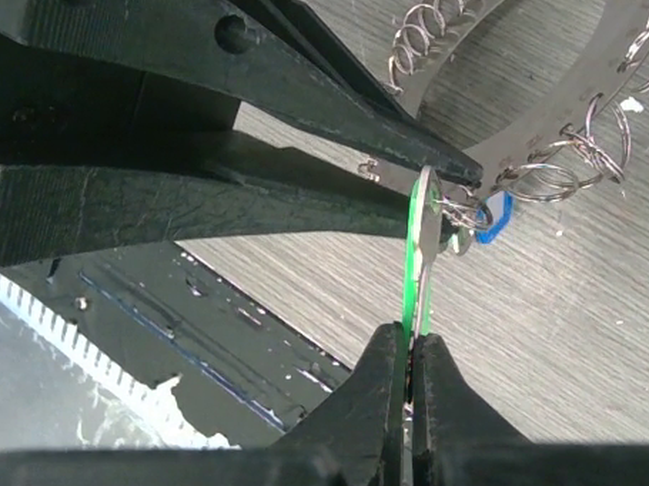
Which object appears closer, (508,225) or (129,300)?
(508,225)

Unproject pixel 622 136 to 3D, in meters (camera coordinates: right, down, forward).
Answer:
(0.126, -0.046, 0.247)

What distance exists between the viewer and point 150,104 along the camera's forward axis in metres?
0.15

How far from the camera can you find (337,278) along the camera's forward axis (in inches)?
13.30

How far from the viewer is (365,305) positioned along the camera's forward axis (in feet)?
1.09

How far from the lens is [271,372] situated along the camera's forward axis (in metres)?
0.37

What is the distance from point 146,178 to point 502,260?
194mm

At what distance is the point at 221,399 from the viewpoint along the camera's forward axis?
15.55 inches

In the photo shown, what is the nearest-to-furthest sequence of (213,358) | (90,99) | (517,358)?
(90,99) < (517,358) < (213,358)

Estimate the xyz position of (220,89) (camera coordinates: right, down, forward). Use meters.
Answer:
(-0.021, -0.032, 0.137)

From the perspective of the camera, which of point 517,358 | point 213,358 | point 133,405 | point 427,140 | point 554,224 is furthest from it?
point 133,405

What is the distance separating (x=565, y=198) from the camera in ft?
0.88

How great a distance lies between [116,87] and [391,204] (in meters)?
0.07

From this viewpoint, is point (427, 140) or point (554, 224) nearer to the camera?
point (427, 140)

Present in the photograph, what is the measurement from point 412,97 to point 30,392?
0.37 metres

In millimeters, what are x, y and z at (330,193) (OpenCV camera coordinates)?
(2, -13, 161)

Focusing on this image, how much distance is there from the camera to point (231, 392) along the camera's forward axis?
390 mm

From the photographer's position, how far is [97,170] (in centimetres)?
13.1

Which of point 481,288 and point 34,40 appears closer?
point 34,40

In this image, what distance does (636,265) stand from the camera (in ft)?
0.84

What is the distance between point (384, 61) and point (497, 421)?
0.24m
